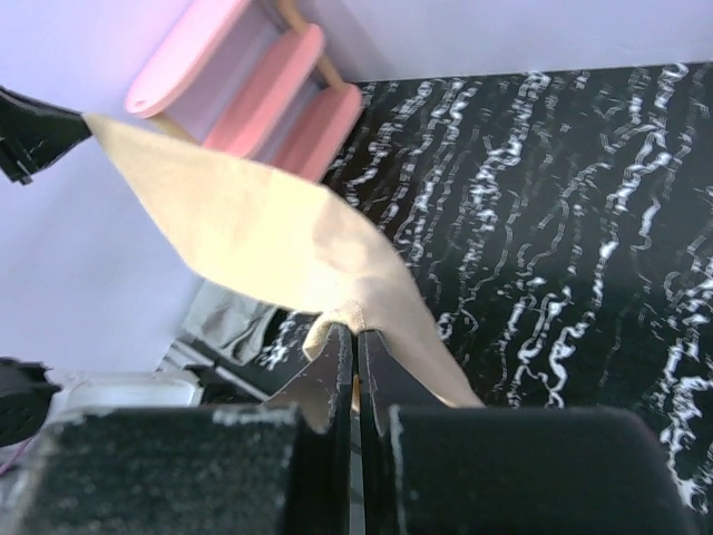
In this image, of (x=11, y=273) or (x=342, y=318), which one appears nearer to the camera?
(x=342, y=318)

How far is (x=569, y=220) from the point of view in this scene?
64.6 centimetres

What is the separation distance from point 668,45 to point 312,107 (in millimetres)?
720

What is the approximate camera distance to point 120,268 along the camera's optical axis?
2.763 ft

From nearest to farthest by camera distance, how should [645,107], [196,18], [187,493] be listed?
[187,493] → [645,107] → [196,18]

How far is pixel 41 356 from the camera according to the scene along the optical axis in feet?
2.529

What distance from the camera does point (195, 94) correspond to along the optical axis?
0.856 meters

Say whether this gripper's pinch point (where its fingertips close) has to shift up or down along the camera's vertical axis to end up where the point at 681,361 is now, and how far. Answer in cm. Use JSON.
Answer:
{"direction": "down", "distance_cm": 8.4}

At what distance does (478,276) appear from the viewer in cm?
67.7

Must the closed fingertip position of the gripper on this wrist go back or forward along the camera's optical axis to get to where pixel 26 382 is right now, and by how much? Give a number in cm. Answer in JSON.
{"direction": "forward", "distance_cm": 32.4}

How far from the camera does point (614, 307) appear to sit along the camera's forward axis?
56.2cm

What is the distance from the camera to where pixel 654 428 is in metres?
0.486

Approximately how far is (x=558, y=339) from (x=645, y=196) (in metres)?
0.240

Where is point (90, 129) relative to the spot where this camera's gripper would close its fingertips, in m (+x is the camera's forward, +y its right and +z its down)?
(0.311, -0.286, -0.171)

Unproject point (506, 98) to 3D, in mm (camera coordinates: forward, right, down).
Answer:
(816, 274, -327)

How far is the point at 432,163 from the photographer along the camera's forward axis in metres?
0.831

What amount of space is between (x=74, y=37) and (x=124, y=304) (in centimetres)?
47.5

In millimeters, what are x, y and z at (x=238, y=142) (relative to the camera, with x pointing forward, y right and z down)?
(832, -233, -249)

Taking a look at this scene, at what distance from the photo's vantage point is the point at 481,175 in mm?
763

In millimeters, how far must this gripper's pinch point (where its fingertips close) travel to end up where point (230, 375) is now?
752

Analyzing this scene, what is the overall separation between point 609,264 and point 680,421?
0.209 m

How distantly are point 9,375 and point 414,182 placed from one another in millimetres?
671

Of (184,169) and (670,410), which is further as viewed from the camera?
(670,410)

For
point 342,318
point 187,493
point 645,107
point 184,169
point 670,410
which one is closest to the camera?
point 187,493

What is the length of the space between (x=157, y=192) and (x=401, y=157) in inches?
21.02

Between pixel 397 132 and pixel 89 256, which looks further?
pixel 397 132

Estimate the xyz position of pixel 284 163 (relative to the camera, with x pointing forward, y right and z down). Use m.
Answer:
(1.018, -0.178, -0.254)
